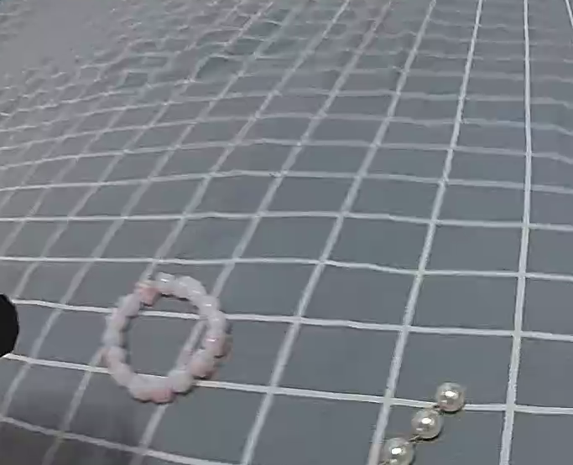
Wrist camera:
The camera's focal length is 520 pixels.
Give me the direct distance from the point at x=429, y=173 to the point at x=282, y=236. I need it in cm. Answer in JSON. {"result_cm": 9.6}
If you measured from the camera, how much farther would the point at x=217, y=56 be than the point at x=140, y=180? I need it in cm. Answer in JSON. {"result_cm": 13.6}
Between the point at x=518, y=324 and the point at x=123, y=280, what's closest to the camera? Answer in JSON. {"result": "point at x=518, y=324"}
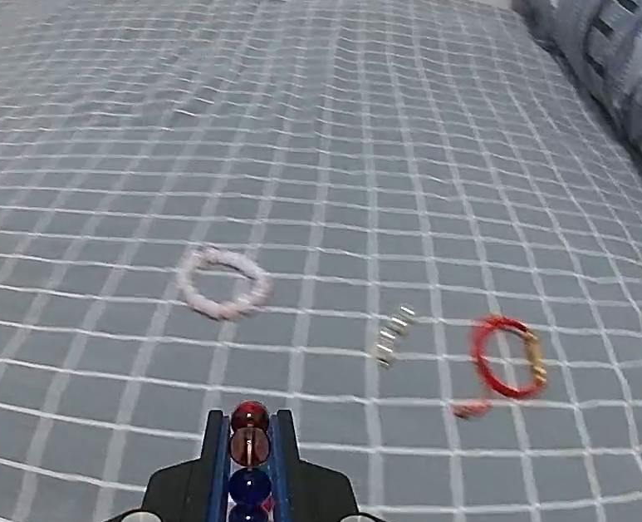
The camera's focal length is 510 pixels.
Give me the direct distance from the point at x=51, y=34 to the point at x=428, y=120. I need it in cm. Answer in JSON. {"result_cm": 72.2}
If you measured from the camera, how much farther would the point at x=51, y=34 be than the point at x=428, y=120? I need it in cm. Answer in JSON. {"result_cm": 15.7}
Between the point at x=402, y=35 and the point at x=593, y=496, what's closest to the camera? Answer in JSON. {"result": "point at x=593, y=496"}
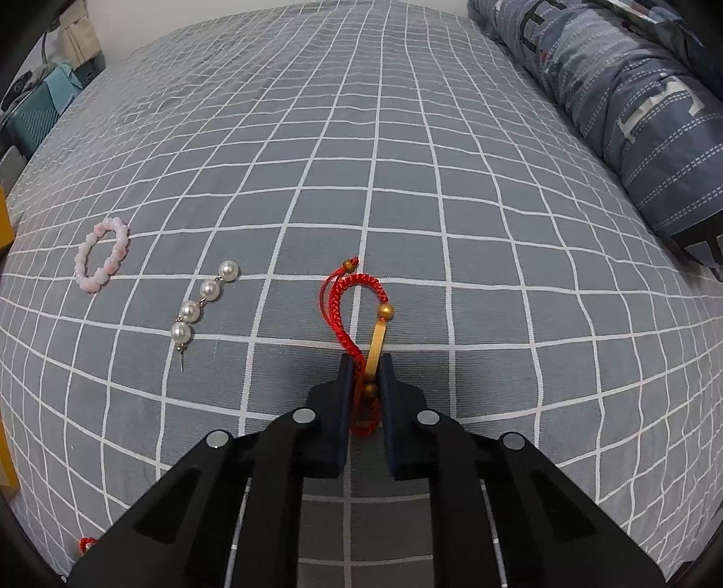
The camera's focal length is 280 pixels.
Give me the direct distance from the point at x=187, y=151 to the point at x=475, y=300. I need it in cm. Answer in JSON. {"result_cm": 28.8}
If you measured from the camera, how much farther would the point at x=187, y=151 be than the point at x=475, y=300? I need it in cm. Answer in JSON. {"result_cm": 6.1}
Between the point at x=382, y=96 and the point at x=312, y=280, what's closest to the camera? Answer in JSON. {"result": "point at x=312, y=280"}
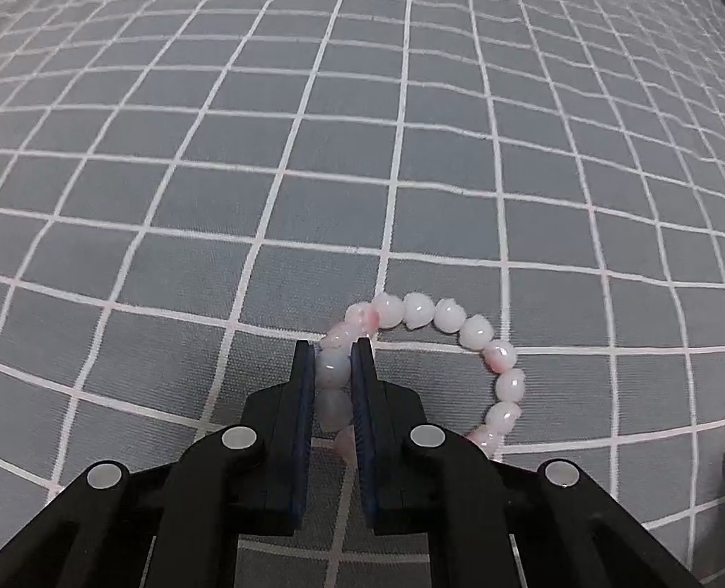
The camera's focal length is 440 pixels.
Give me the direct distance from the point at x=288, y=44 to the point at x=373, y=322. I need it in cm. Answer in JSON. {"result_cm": 18.4}
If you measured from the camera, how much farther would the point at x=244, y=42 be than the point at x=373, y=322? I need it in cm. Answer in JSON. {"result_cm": 7.7}
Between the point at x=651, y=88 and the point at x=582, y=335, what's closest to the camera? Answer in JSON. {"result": "point at x=582, y=335"}
